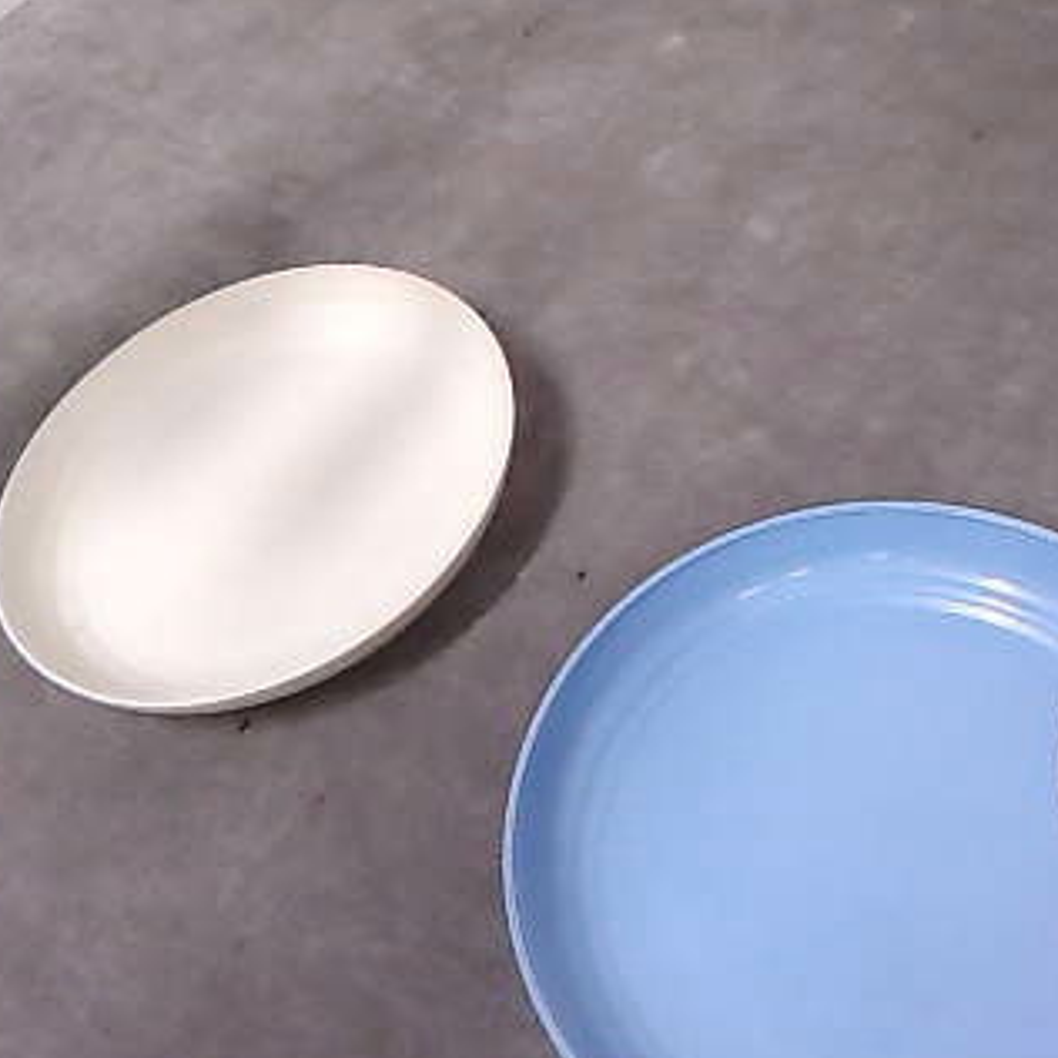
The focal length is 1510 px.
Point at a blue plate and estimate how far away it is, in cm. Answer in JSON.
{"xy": [888, 838], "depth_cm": 40.7}
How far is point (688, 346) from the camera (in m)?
0.555
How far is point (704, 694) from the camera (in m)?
0.442
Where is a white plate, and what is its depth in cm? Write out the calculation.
Position in the image: (256, 490)
Edges: (18, 650), (494, 332)
Apparent size = sqrt((494 - 18)^2 + (650 - 332)^2) = 572 px
Real size: about 20.0 cm
Depth = focal length * real size / apparent size = 1510 * 20.0 / 572 = 52.8 cm
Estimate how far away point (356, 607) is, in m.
0.503
